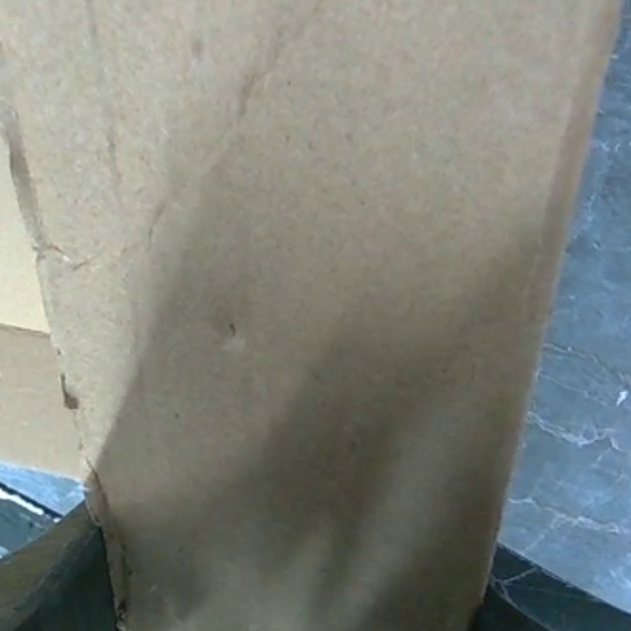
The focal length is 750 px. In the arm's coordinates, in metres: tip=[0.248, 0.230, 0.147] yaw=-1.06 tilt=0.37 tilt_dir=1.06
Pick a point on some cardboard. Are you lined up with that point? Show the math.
Cardboard: pixel (303, 163)
Spot straight below the gripper: (265, 497)
Offset right in the picture ≈ 0.011 m
Offset up in the picture ≈ 0.074 m
Picture right, in the arm's axes = (cos(yaw), sin(yaw)) = (cos(-1.06), sin(-1.06)) = (0.489, -0.872)
Picture up, in the arm's axes = (-sin(yaw), cos(yaw)) = (0.872, 0.489)
Move = offset right · picture right + offset up · picture up = 0.011 · (0.489, -0.872) + 0.074 · (0.872, 0.489) = (0.070, 0.027) m
Goal = tip + move = (0.248, 0.230) + (0.070, 0.027) = (0.318, 0.257) m
Distance to move = √(0.070² + 0.027²) = 0.075 m
Lined up (within 0.02 m)? 0.075 ≥ 0.02, so no
